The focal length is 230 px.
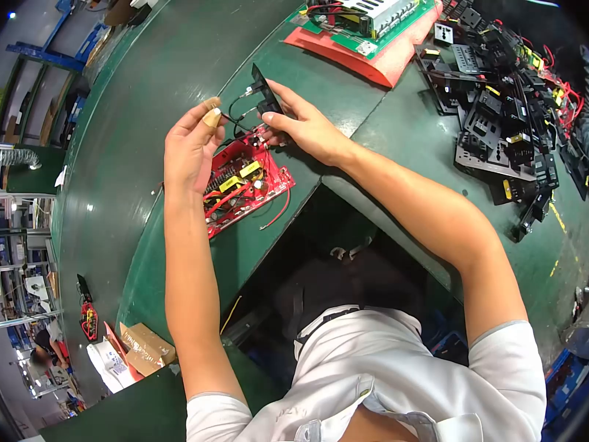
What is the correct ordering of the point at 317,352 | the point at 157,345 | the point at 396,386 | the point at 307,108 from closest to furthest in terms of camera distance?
the point at 396,386
the point at 307,108
the point at 317,352
the point at 157,345

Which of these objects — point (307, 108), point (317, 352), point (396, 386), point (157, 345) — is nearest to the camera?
point (396, 386)

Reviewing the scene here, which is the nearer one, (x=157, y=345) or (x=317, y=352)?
(x=317, y=352)

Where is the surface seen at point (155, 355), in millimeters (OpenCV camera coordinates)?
(-333, 325, 396)

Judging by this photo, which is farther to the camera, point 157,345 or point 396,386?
point 157,345

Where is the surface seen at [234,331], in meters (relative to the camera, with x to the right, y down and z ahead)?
(-0.179, 0.330, 0.604)

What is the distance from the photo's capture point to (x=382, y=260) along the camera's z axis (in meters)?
0.498

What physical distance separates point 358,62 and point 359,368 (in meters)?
0.483

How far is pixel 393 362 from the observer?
0.226m

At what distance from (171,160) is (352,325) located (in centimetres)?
39.8

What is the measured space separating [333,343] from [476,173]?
0.380 meters

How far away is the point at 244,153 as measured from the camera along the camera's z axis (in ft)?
1.201

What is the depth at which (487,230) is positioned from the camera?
19.6cm

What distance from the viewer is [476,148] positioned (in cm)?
24.1

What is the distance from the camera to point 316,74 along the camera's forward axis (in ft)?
1.104

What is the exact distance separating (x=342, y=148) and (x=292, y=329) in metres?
0.409

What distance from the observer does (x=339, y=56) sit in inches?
12.67

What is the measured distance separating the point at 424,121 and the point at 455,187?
4.46 inches

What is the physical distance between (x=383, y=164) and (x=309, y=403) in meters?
0.300

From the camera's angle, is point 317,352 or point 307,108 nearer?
point 307,108

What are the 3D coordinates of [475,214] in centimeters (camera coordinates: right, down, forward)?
(21.9, -0.9, 20.7)

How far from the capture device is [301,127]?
0.266 meters

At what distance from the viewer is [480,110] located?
211 mm
